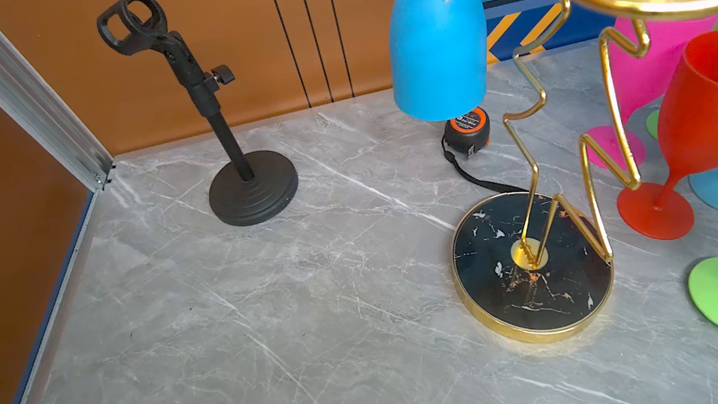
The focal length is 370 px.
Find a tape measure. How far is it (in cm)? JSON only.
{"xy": [466, 135], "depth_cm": 46.2}
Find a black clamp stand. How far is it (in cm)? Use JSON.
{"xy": [255, 183], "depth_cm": 46.3}
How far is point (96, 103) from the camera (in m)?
0.530
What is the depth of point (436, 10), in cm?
26.0
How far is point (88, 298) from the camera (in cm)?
41.6
